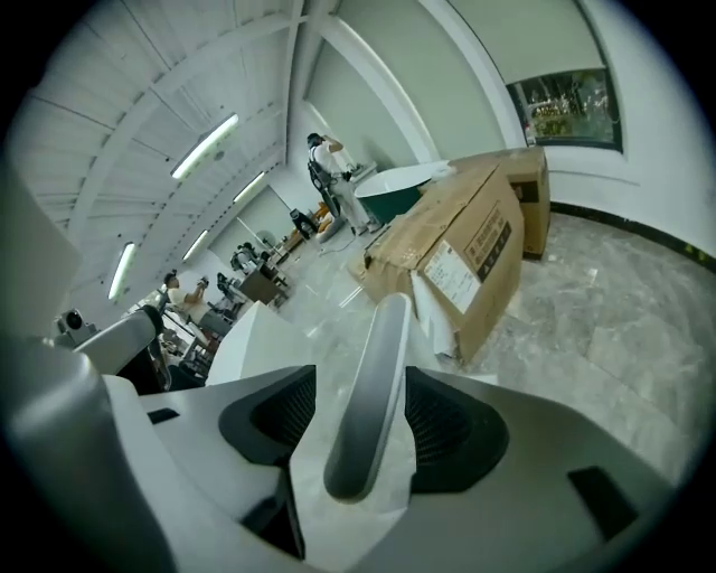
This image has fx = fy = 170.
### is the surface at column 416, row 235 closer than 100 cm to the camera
Yes

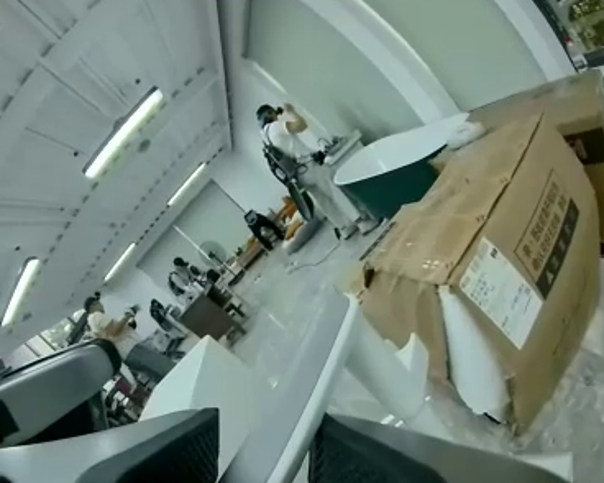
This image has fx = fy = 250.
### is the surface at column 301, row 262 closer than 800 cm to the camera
Yes

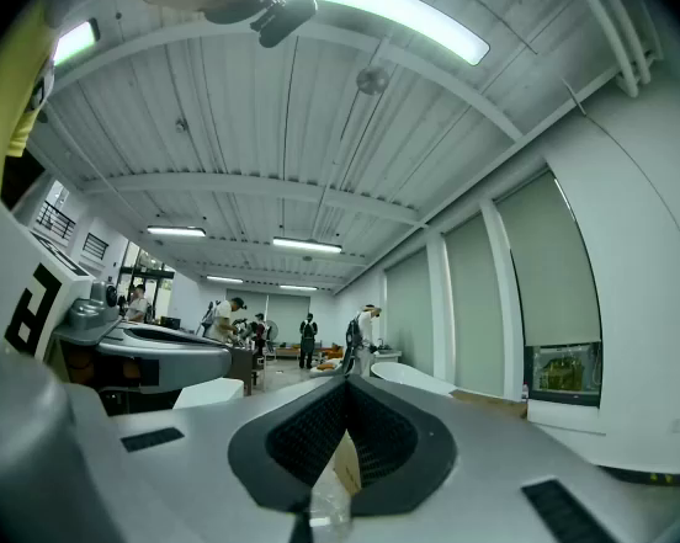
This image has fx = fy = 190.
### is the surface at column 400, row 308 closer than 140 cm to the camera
No

